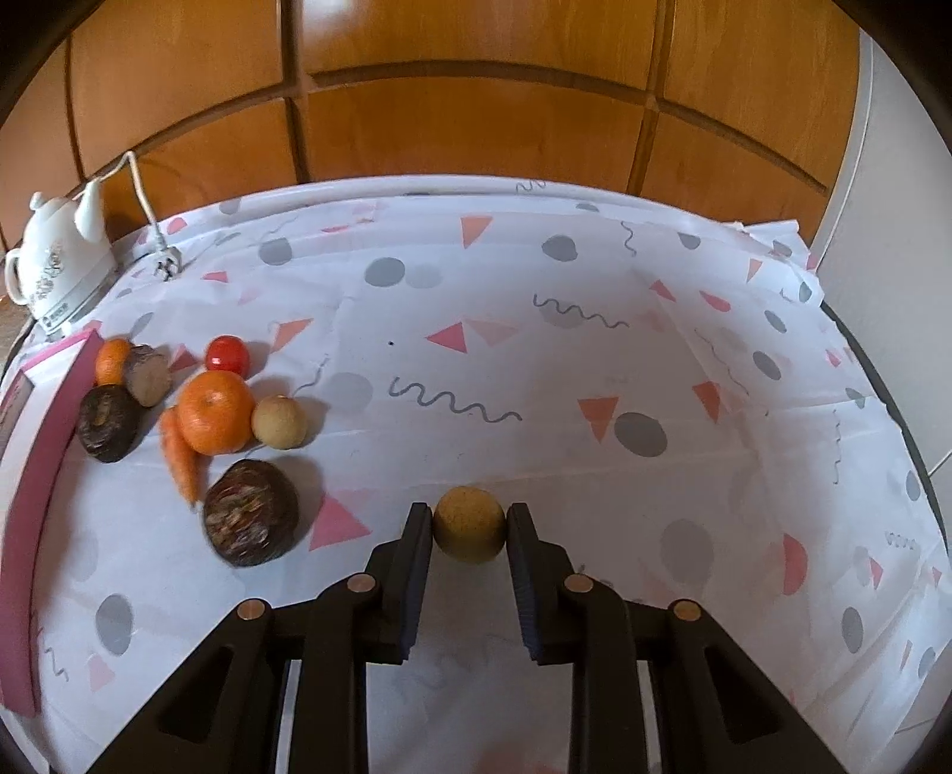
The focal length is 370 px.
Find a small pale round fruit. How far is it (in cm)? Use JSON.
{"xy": [467, 517], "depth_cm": 11.5}
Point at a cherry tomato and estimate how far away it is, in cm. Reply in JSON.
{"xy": [226, 353], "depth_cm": 16.8}
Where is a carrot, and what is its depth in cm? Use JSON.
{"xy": [179, 455], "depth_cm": 13.4}
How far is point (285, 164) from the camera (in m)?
0.299
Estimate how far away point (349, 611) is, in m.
0.067
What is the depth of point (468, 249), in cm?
26.3
